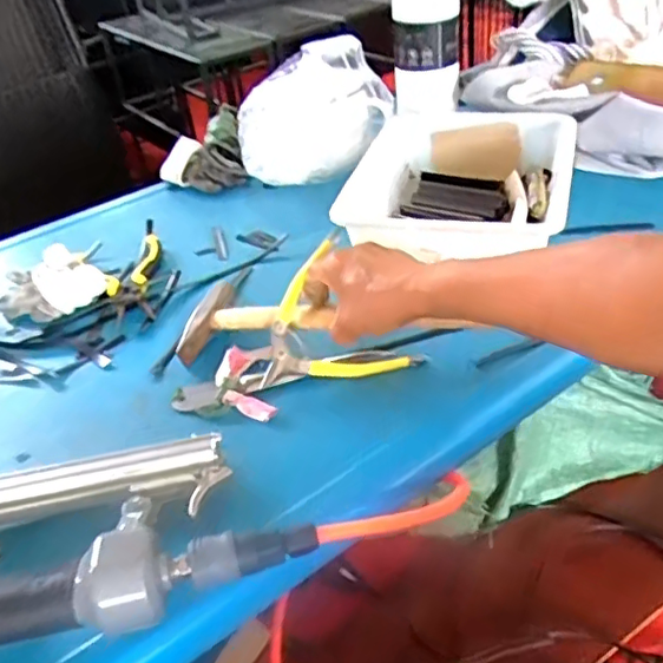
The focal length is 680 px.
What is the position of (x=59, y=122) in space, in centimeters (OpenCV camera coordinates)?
(-74.2, -57.1, 186.8)

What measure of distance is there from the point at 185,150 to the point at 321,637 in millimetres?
638

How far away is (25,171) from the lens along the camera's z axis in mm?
1792

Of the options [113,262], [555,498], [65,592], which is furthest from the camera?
[555,498]

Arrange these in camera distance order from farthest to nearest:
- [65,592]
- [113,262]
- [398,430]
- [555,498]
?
[555,498]
[113,262]
[398,430]
[65,592]

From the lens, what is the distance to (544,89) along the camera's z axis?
833 mm

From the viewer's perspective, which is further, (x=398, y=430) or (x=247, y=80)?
(x=247, y=80)

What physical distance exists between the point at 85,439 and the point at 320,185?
442 mm

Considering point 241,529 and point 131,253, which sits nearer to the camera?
point 241,529

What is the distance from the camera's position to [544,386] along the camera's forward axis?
533mm

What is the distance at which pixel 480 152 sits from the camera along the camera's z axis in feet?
2.605

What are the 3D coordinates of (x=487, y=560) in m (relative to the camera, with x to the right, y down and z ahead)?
(0.209, 0.307, 0.915)

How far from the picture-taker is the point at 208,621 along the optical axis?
15.26 inches

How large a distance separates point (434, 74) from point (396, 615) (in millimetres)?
682

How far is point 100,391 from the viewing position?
57.2 cm

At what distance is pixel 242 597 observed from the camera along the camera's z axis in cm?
39.1

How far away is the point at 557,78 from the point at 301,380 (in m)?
0.534

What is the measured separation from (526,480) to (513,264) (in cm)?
64.9

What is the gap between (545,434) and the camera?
991 millimetres

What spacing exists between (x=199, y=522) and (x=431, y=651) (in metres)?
0.501

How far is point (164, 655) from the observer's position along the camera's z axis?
0.384 meters

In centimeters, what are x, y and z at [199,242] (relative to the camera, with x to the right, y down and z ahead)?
(-14.6, -9.9, 76.1)

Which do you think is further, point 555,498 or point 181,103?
point 181,103
